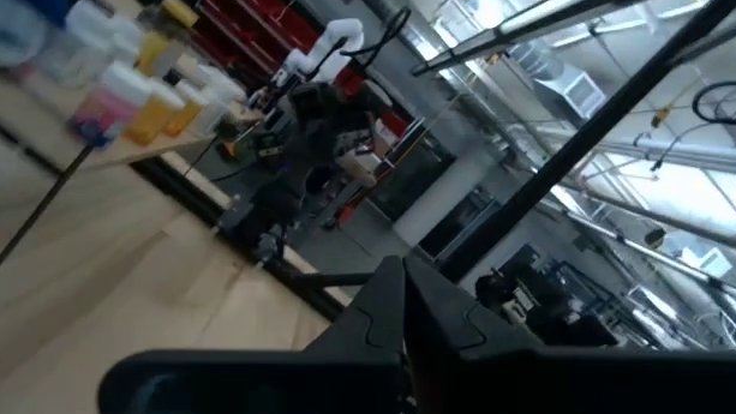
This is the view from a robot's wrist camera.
1. Work out how far point (253,336) is from the camera's viewpoint.
0.59 m
2. Point (718,174) and point (7,276): which one is nearer to the camera?
Point (7,276)
3. Hey, which is nearer the camera, point (612,198) or point (600,6)?
Point (600,6)
4. Checking: how far is point (718,174) from point (502,36)?
2.21 m
5. For this image, determine the depth of point (502,36).
2.99 m
6. I'd like to know the distance between point (7,276) and point (253,336).
0.31 m
7. what is distance of point (133,77) to the camera
0.35 m
